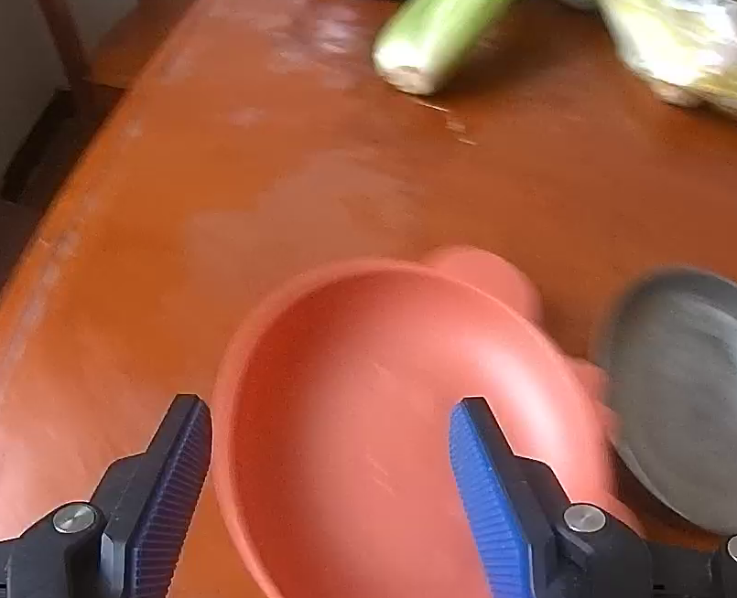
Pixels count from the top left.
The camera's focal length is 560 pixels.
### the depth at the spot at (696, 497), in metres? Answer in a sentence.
The distance between the lens and the spot at (696, 497) is 0.210 metres.

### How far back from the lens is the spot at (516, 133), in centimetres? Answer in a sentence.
From the lens, the spot at (516, 133) is about 34.1 centimetres away.

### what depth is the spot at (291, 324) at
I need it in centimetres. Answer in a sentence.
The spot at (291, 324) lies at roughly 21.4 centimetres from the camera.

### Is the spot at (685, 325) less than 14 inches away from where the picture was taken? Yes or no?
Yes.

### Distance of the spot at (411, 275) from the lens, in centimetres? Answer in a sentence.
The distance between the lens and the spot at (411, 275) is 22.9 centimetres.

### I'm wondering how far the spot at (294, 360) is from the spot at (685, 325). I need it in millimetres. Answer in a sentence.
A straight line from the spot at (685, 325) to the spot at (294, 360) would be 200 millimetres long.

